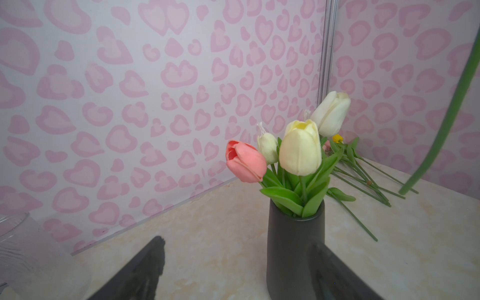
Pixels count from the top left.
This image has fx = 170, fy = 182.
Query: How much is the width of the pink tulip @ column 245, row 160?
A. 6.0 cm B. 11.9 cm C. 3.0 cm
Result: C
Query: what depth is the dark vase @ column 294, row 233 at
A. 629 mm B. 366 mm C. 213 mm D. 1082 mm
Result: C
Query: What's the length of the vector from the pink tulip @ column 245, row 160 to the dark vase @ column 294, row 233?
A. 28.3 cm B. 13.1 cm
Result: B
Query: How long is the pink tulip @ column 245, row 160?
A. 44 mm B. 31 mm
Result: A
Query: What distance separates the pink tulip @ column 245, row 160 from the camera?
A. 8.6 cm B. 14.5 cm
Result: B
